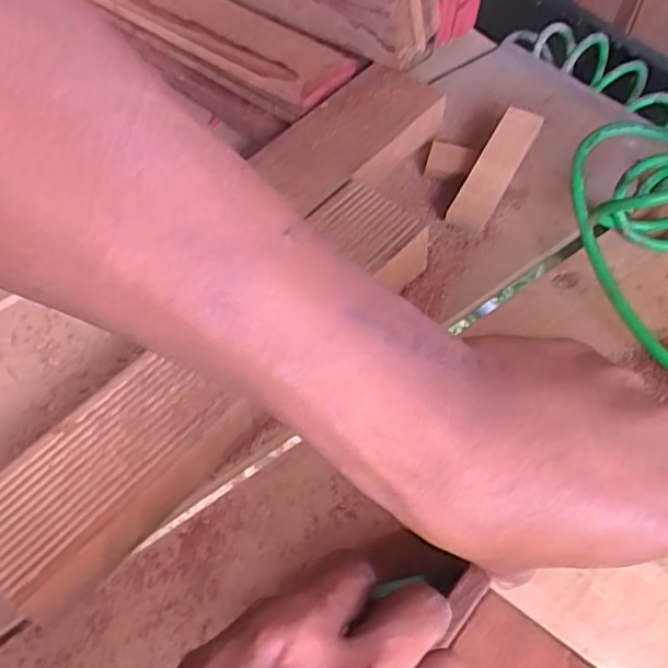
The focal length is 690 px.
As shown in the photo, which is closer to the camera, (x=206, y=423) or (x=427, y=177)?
(x=206, y=423)

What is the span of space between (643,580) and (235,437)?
23.2cm

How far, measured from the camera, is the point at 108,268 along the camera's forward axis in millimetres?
163

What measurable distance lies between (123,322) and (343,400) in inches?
2.35

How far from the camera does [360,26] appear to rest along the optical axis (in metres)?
0.505

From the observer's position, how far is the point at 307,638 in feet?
0.710

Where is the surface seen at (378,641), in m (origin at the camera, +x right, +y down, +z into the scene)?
(0.015, 0.102, 0.227)

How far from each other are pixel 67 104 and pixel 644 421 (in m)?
0.182

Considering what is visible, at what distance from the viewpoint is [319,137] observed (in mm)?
497

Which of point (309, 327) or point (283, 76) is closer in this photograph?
point (309, 327)

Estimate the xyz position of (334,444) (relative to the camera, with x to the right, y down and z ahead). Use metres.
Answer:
(0.000, 0.030, 0.187)

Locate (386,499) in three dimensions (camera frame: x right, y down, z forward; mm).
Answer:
(15, 48, 200)

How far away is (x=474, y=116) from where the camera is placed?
1.821 feet

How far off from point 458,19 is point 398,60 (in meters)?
0.095

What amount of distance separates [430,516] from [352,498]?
0.202 metres

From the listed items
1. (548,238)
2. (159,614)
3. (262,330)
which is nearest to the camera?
(262,330)

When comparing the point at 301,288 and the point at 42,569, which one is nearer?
the point at 301,288

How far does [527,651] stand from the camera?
32.7cm

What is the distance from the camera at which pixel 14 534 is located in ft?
1.124

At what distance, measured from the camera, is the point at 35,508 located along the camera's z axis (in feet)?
1.149

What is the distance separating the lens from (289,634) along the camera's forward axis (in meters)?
0.217

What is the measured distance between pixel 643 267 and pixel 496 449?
1.080ft

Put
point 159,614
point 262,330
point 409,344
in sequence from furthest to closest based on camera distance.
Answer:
point 159,614 → point 409,344 → point 262,330
